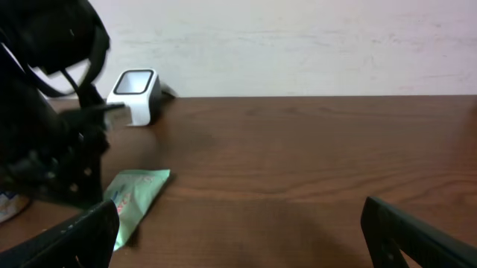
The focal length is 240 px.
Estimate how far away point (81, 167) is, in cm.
22.4
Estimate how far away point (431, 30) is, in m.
0.500
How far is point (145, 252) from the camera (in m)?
0.256
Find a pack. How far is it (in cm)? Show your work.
Pixel: (134, 195)
Edges: (107, 187), (146, 213)
Size in the image = sqrt((146 - 107)^2 + (213 - 187)^2) = 47 px
Actual size ≈ 6.1 cm
Distance from the camera = focal length * actual size / size in the image = 240 * 6.1 / 47 = 31.1 cm
